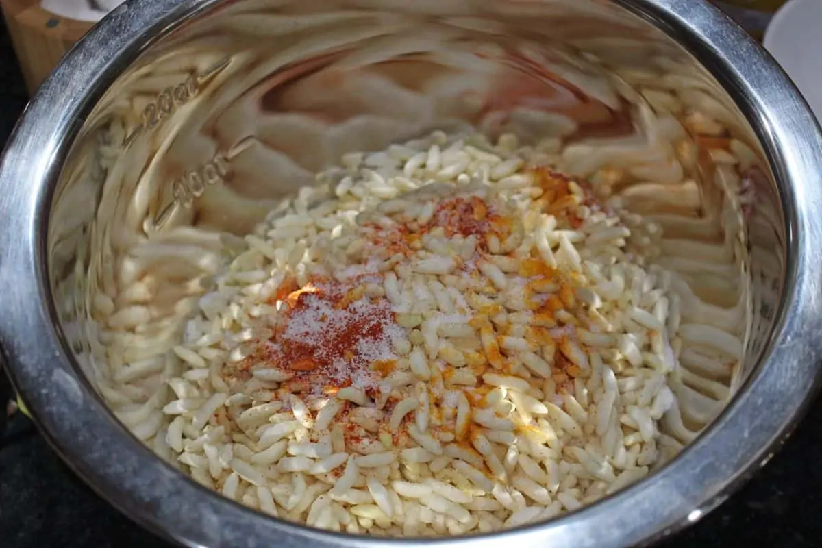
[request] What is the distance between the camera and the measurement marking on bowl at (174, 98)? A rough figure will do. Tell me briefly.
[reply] Roughly 40 centimeters.
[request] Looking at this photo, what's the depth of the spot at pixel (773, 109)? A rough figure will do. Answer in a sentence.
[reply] The spot at pixel (773, 109) sits about 37 centimeters away.
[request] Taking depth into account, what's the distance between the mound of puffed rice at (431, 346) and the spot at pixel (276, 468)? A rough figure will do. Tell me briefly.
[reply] Approximately 6 centimeters.
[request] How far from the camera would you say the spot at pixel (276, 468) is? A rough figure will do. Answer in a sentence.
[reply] The spot at pixel (276, 468) sits about 39 centimeters away.
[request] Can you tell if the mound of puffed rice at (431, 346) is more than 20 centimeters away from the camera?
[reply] yes
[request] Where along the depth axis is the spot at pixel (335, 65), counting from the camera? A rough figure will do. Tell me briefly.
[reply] Somewhere near 44 centimeters.
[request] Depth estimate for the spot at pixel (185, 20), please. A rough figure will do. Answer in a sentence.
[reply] The spot at pixel (185, 20) sits about 39 centimeters away.
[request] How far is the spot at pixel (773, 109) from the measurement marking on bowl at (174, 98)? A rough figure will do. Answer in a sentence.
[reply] I get 17 centimeters.
